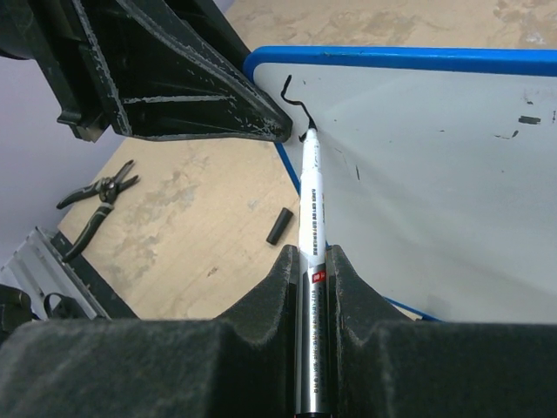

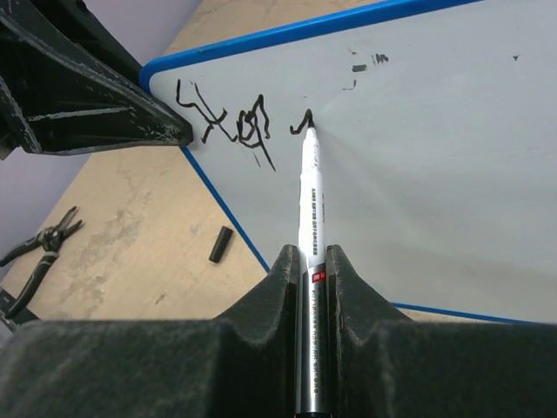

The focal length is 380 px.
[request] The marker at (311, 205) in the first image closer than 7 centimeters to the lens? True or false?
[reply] False
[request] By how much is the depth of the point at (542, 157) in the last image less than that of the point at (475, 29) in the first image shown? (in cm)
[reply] 24.8 centimeters
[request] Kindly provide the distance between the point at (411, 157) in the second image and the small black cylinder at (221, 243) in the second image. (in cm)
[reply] 28.1 centimeters
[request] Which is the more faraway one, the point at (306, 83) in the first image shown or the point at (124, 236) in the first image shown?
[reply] The point at (124, 236) in the first image shown
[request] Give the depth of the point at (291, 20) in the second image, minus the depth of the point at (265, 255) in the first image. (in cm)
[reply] 19.2 centimeters
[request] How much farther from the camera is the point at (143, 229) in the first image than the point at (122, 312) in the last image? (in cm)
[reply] 7.0 centimeters
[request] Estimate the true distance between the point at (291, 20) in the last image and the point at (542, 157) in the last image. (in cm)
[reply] 52.8 centimeters
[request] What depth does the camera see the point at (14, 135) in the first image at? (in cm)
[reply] 59.4 centimeters
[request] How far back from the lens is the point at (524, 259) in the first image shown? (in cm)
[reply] 16.7 centimeters
